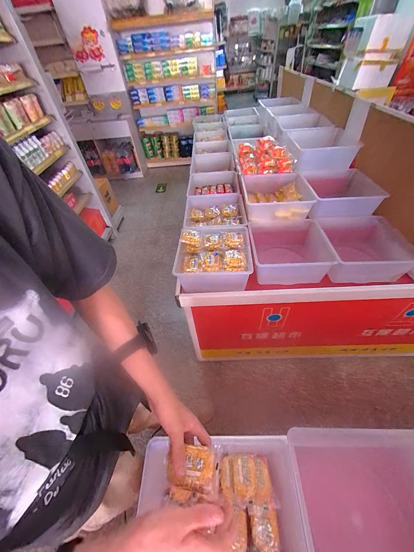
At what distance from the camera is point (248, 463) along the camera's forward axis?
0.494m

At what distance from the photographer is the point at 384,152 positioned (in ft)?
3.198

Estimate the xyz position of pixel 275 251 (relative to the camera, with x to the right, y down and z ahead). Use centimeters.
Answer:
(33.8, -12.3, 107.3)

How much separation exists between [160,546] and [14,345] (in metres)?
0.305

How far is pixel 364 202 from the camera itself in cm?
92.4

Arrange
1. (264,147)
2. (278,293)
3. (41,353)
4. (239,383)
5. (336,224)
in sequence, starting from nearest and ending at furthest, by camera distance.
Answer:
(41,353) → (278,293) → (336,224) → (264,147) → (239,383)

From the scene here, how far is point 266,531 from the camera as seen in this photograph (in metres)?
0.441

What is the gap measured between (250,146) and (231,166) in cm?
21.5

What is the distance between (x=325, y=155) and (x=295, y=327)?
2.859ft

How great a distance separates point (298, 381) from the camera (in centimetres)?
129.8

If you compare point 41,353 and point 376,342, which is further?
point 376,342

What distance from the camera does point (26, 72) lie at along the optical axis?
4.294 ft

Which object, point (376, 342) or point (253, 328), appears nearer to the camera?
point (253, 328)

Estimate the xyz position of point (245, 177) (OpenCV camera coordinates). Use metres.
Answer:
(0.202, -0.521, 1.153)

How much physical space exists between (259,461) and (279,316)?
601mm

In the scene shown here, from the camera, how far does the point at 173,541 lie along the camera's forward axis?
27.3 cm

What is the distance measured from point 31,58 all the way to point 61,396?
1.929 metres

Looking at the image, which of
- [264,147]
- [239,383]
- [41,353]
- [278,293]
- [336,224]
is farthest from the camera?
[239,383]

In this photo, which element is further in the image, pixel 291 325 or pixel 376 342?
pixel 376 342

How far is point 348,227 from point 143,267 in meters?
1.638

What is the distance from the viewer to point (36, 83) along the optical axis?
1.355 meters

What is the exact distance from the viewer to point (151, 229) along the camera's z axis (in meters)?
2.417

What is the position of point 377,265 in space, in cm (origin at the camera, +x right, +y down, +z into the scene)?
(63.1, -4.0, 80.3)
